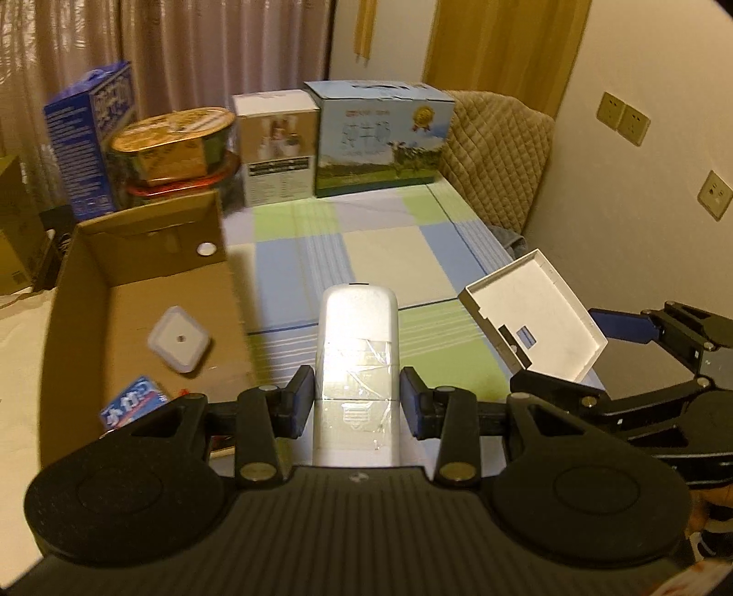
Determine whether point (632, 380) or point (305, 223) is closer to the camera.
Point (305, 223).
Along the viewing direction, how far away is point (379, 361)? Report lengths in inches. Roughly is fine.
About 6 in.
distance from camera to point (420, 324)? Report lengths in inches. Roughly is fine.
About 18 in.
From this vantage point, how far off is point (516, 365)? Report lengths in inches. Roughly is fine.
About 7 in.
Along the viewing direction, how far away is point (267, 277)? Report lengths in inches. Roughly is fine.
About 19 in.
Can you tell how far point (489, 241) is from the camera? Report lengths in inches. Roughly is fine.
About 24 in.
